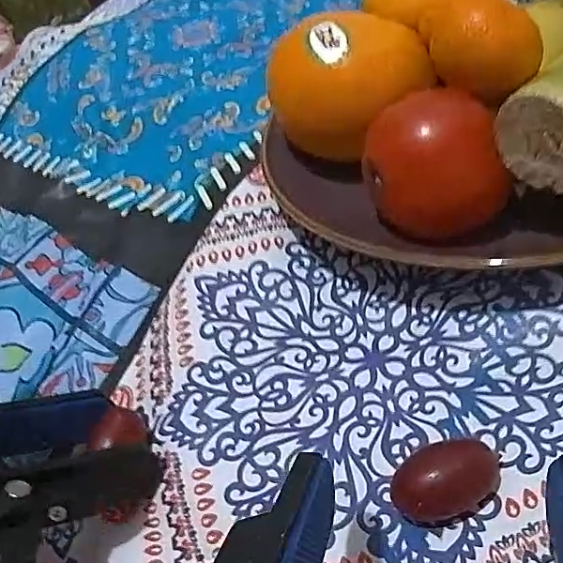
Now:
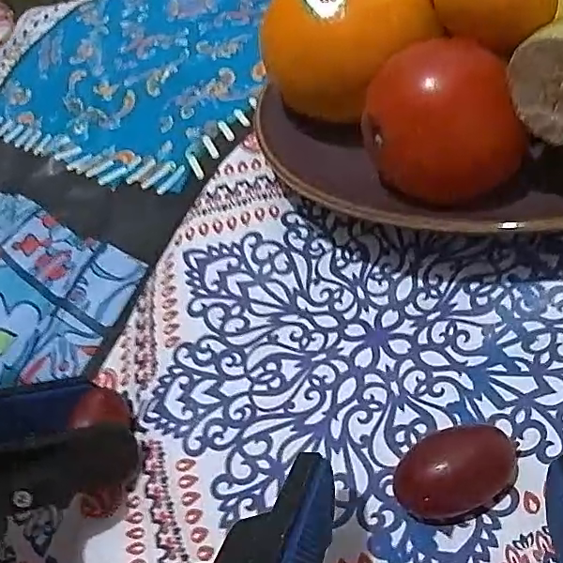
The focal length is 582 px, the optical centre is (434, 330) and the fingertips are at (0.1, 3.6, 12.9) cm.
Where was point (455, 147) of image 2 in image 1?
[446, 192]
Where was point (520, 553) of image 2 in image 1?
[502, 552]
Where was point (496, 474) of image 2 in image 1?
[481, 482]
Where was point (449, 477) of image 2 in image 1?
[440, 485]
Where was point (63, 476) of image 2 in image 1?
[90, 490]
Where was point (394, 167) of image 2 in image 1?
[391, 207]
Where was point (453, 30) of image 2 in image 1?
[447, 80]
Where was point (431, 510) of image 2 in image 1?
[423, 514]
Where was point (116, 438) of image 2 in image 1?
[143, 459]
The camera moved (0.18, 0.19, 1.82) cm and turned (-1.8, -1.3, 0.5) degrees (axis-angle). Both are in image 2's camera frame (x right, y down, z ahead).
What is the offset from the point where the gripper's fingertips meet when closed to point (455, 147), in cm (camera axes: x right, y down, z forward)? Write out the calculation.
In image 1: (446, 192)
Lens distortion: too large to triangulate
Depth by eye: about 14.4 cm
Right of the camera: about 0.5 cm
Down from the camera: about -4.7 cm
From the fingertips = (right, down, depth) - fingertips = (0.5, -4.7, 14.4) - (0.1, 3.6, 12.9) = (0.4, -8.3, 1.5) cm
Between the fingers? no
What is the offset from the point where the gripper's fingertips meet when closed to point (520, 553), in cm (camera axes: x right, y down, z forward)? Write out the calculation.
In image 1: (502, 552)
Lens distortion: too large to triangulate
Depth by eye: about 12.2 cm
Right of the camera: about 1.9 cm
Down from the camera: about 4.9 cm
From the fingertips = (right, down, depth) - fingertips = (1.9, 4.9, 12.2) - (0.1, 3.6, 12.9) = (1.8, 1.3, -0.7) cm
Between the fingers? maybe
